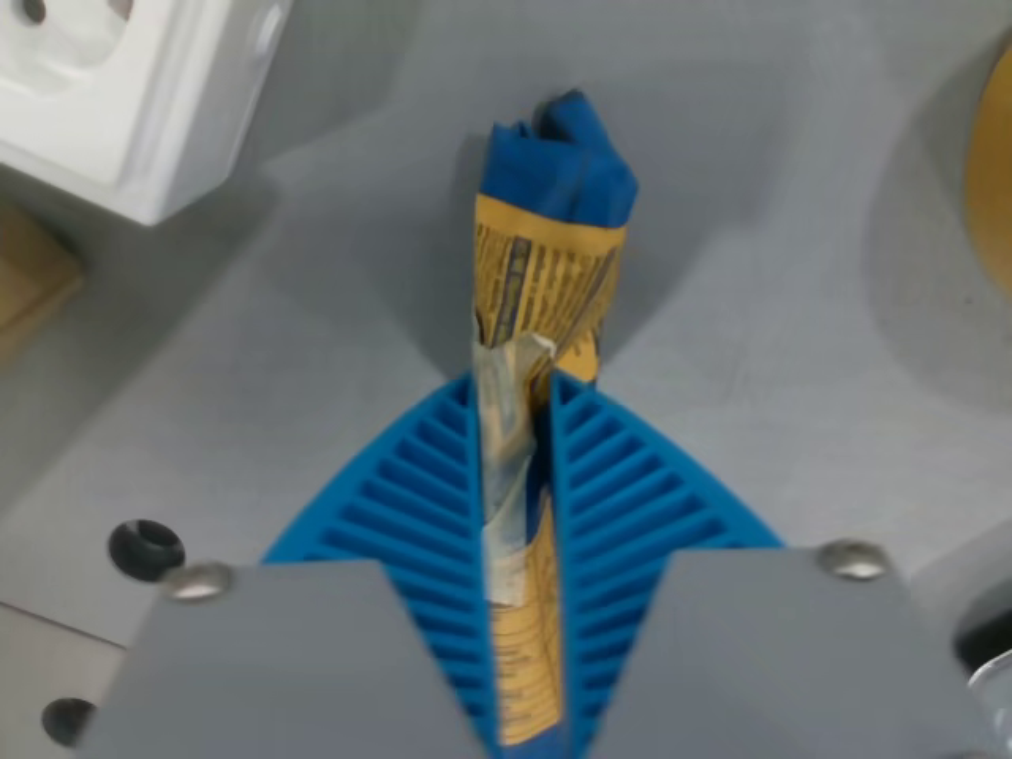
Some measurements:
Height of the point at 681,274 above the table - 0 mm.
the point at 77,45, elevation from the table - 41 mm.
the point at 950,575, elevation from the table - 0 mm.
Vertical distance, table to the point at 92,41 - 41 mm.
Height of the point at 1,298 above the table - 26 mm.
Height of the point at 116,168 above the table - 44 mm.
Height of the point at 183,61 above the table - 38 mm.
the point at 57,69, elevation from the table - 42 mm.
